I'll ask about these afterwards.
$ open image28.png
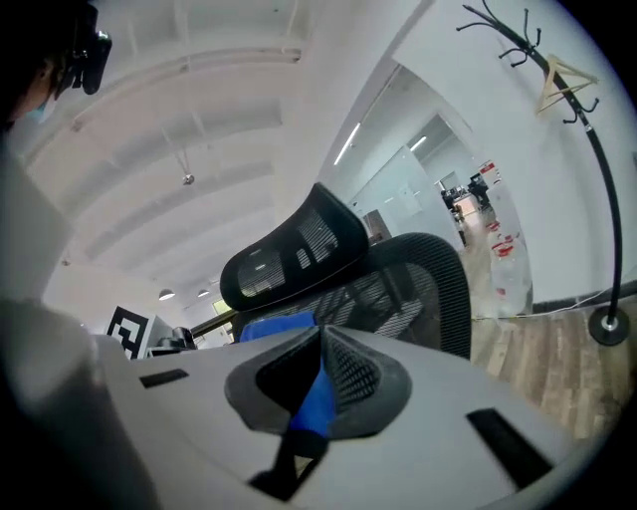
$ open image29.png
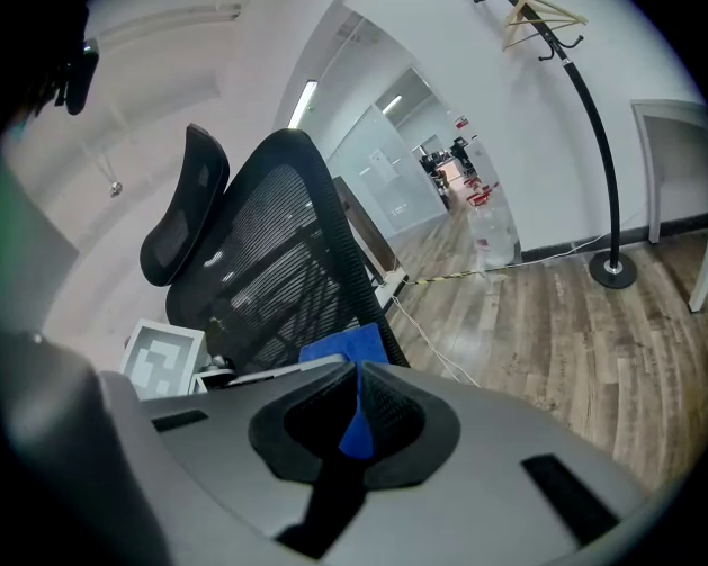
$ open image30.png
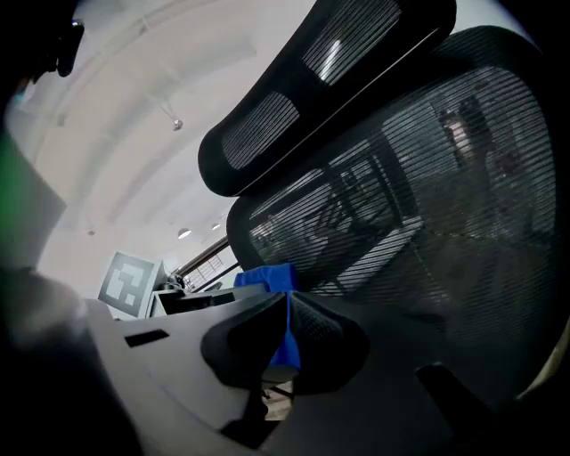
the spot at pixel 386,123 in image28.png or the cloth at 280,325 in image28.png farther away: the spot at pixel 386,123 in image28.png
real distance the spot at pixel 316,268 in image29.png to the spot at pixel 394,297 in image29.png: 4.8 ft
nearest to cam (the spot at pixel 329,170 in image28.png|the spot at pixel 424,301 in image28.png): the spot at pixel 424,301 in image28.png
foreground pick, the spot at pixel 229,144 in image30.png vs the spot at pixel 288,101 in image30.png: the spot at pixel 288,101 in image30.png
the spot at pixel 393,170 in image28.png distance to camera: 9.5 ft
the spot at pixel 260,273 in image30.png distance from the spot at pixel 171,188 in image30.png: 16.1 ft
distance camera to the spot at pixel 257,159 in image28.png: 9.3 ft
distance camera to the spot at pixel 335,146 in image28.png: 5.2 ft
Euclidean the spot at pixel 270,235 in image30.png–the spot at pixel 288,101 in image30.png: 0.6 ft
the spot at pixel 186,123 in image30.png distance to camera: 6.8 ft
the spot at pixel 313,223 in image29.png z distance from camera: 0.6 ft
